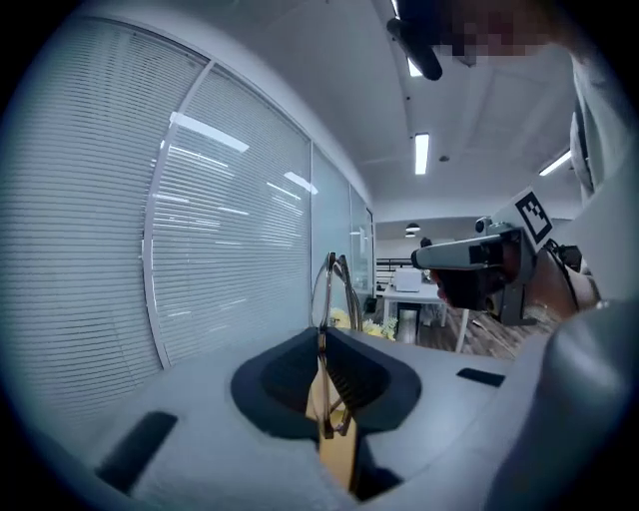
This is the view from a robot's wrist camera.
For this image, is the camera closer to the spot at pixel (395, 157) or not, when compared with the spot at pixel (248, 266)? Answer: no
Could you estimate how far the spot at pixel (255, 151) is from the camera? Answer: ~796 millimetres
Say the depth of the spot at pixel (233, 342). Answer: ~665 millimetres
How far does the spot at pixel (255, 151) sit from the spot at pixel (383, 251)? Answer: ~5585 millimetres
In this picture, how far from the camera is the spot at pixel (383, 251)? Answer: ~5544 millimetres
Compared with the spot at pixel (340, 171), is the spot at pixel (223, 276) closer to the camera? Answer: yes
